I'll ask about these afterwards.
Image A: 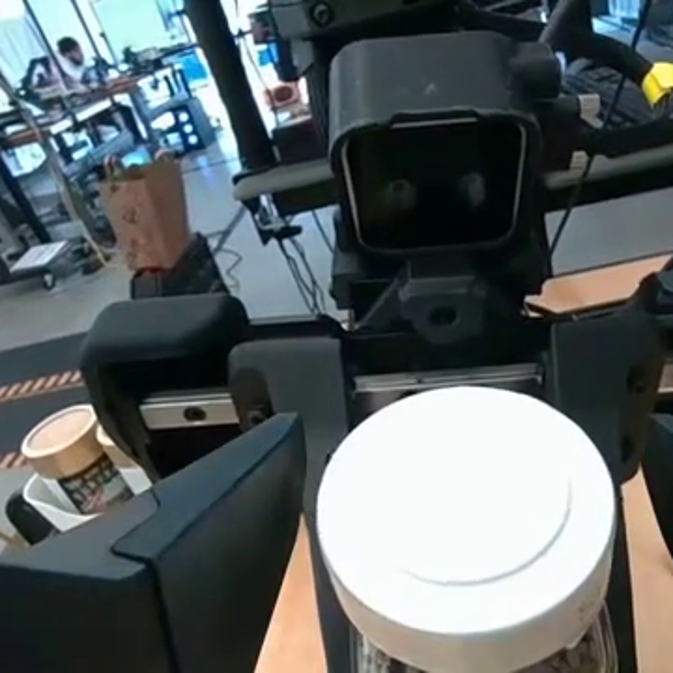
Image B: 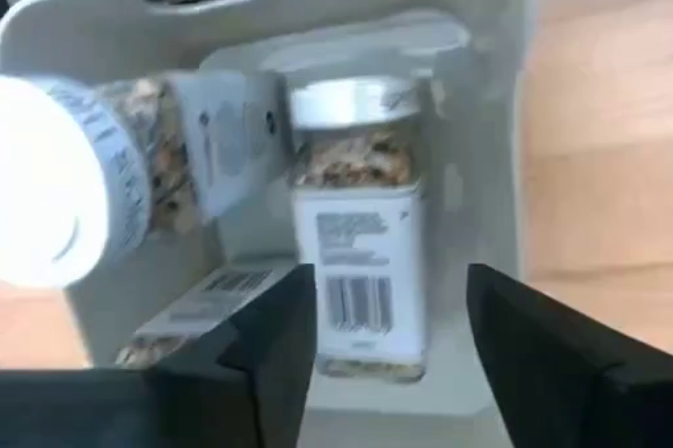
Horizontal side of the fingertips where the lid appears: left
